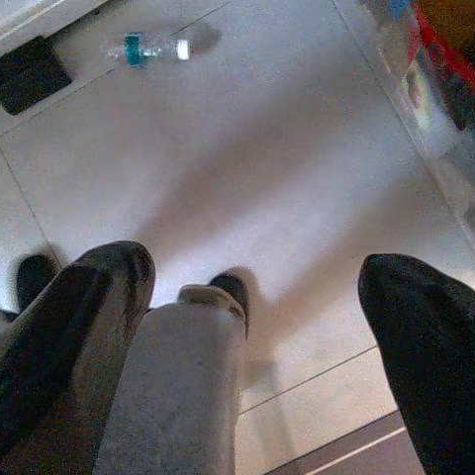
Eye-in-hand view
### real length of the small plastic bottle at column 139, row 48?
About 0.135m.

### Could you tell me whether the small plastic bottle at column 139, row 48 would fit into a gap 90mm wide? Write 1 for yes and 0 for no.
1

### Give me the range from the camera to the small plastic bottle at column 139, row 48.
About 0.622m.

